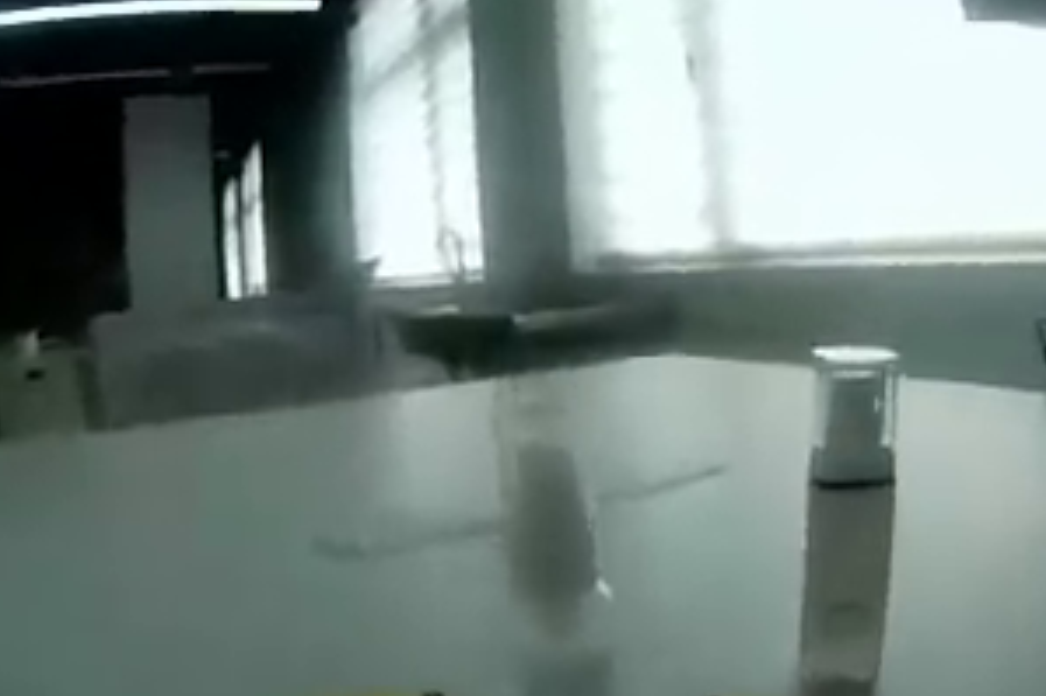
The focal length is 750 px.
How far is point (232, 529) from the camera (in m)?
0.479
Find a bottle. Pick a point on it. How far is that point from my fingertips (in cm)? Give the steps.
Where the fingertips would meet: pixel (515, 672), depth ≈ 12.4 cm
Bottle: pixel (564, 641), depth ≈ 17.8 cm
Ahead = object depth − fingertip depth = 17.8 − 12.4 = 5.4 cm
Right of the fingertips ≈ 1.1 cm
Down from the fingertips ≈ 1.3 cm
Straight-line distance = √(ahead² + right² + down²) = √(5.4² + 1.1² + 1.3²) = 5.7 cm
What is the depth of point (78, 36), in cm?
379.6
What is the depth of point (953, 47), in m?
1.151
